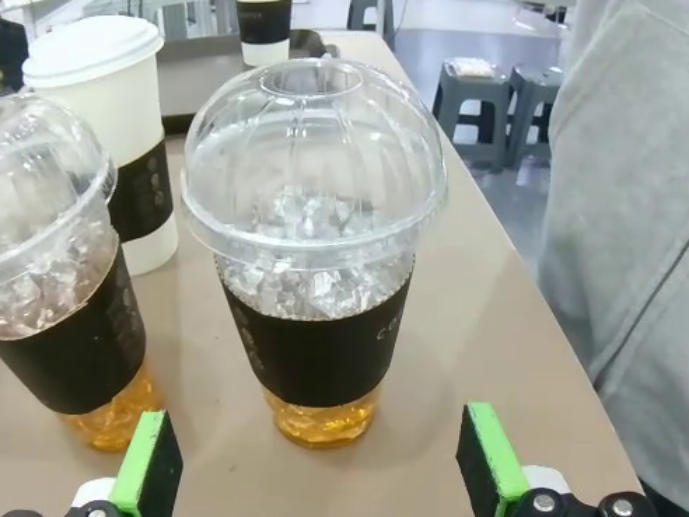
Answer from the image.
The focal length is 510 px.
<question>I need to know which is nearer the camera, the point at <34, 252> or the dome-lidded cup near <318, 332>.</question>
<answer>The point at <34, 252></answer>
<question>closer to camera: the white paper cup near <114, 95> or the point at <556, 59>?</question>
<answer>The white paper cup near <114, 95></answer>
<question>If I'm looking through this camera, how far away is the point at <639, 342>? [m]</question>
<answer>About 0.281m</answer>
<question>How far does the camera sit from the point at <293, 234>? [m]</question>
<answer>About 0.146m</answer>
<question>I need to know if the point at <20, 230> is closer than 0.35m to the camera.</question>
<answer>Yes</answer>
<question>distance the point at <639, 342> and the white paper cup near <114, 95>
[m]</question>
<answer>About 0.349m</answer>
